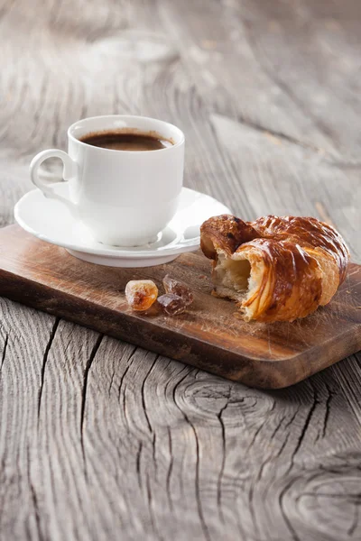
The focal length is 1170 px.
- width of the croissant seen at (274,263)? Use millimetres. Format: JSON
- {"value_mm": 88}
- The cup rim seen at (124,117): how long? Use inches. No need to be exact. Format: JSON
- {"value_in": 3}
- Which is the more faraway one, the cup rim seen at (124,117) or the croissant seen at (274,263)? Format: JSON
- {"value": "cup rim"}
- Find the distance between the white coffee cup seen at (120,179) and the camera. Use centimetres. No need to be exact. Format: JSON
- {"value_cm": 77}
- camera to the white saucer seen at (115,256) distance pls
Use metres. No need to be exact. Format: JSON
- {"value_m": 0.75}
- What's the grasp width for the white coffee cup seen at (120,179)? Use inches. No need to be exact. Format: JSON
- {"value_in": 3}
